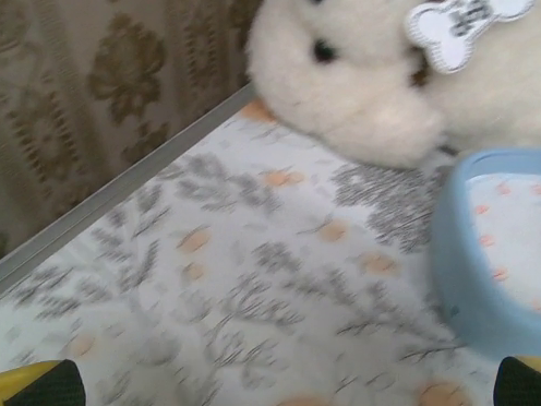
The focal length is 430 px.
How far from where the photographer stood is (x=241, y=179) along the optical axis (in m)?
0.24

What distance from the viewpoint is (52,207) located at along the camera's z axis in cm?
27.3

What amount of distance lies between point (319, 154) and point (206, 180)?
0.230ft

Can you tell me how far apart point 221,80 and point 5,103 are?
0.19 m

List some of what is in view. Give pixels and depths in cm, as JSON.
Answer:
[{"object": "plush dog", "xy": [363, 59], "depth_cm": 21.3}]

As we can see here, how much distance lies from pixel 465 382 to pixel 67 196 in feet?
0.82

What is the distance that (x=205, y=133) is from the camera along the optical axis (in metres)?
0.27

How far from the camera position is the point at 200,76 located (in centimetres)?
34.3

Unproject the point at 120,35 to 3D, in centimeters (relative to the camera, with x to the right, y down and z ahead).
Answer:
(-9.0, -10.0, 26.0)

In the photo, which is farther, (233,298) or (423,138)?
(423,138)

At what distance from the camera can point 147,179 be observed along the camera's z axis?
24.0 centimetres

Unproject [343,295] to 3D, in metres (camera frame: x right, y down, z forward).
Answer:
(0.033, 0.041, 0.189)

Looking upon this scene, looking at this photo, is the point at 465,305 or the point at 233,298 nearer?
the point at 465,305

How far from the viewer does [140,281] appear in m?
0.19

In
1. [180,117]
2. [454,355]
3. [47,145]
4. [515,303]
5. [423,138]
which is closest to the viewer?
[515,303]

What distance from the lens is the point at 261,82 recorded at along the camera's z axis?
253mm

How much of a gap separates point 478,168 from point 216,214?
0.13 m

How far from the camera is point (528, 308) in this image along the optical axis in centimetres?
15.1
